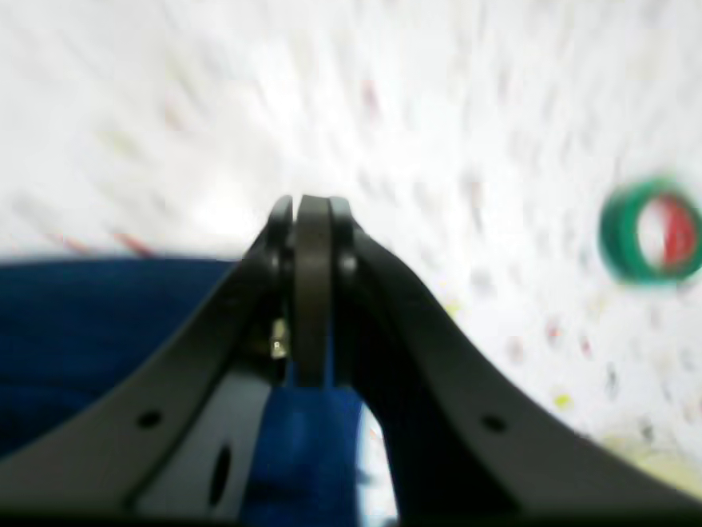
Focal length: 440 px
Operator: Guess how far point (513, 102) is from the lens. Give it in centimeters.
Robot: 21.4 centimeters
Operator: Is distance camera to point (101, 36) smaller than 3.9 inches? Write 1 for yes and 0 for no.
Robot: 0
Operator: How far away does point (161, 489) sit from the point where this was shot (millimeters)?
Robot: 49 millimeters
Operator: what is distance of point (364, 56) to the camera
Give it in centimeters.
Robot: 19.5 centimeters
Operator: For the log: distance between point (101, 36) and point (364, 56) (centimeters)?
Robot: 10.8 centimeters
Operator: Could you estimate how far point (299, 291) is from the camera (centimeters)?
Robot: 9.4 centimeters
